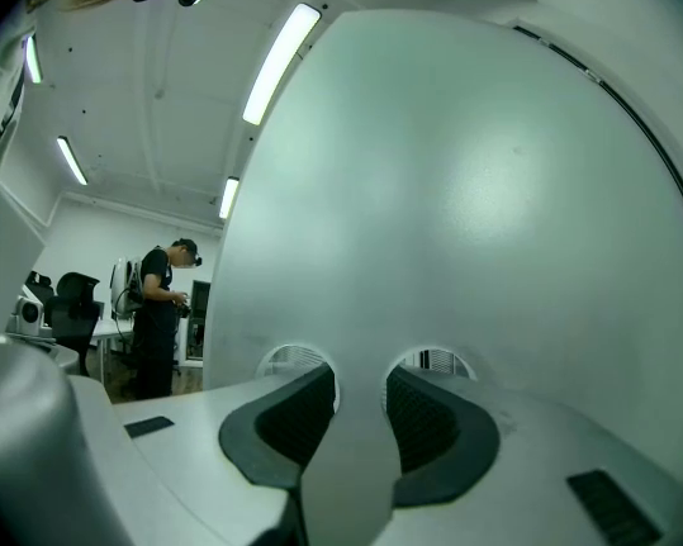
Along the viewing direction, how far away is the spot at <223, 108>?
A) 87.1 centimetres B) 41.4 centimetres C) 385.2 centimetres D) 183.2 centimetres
D
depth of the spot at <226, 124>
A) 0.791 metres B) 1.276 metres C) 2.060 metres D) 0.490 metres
C
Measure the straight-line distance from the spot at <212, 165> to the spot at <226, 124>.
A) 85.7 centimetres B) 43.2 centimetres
A
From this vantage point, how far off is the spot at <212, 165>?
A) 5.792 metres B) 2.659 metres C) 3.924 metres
B
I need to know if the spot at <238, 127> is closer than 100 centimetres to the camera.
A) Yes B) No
B
